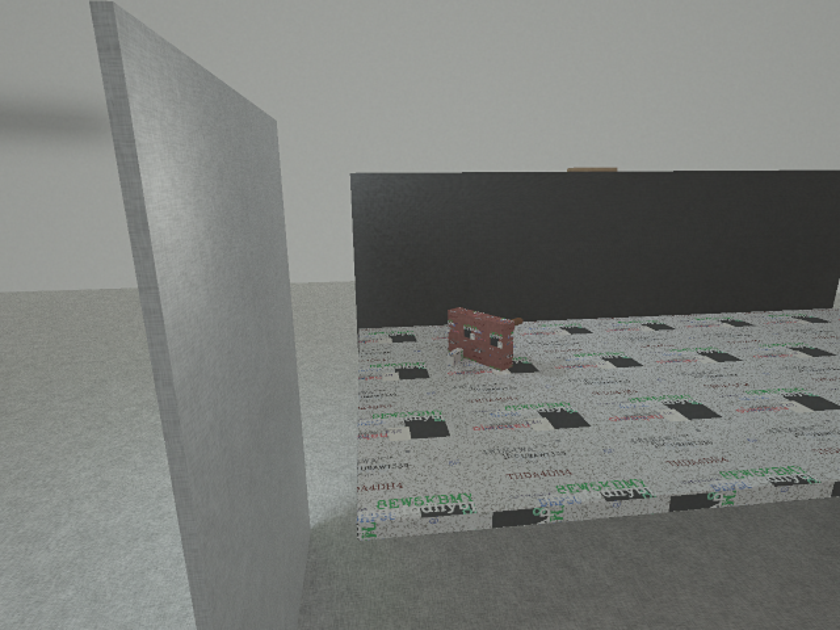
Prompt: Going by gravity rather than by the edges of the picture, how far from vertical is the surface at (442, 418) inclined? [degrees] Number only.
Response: 90

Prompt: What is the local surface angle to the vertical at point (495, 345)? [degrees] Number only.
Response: 0

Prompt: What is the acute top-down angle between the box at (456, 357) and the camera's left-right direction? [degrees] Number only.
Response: 58

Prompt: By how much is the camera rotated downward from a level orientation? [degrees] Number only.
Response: 16

